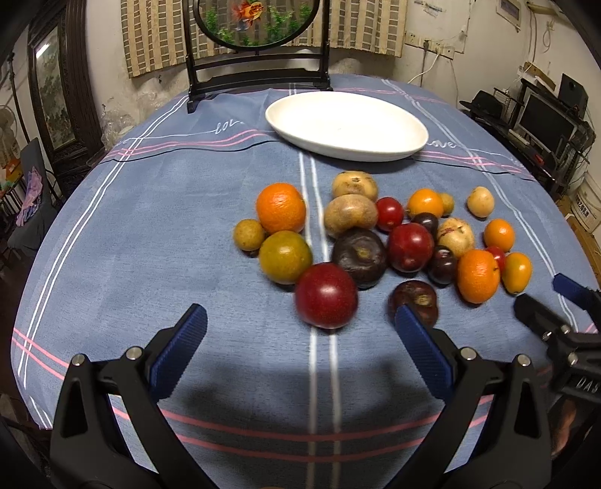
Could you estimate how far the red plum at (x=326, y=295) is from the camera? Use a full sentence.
The z-distance from the camera to the red plum at (x=326, y=295) is 12.7 cm.
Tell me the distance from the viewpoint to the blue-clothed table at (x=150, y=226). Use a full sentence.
The blue-clothed table at (x=150, y=226) is at a depth of 20.6 cm.
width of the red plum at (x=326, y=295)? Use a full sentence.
The red plum at (x=326, y=295) is roughly 3.8 cm across.
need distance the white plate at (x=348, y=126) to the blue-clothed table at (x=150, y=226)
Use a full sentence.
In the real scene, the white plate at (x=348, y=126) and the blue-clothed table at (x=150, y=226) are separated by 32.1 cm, point to point.
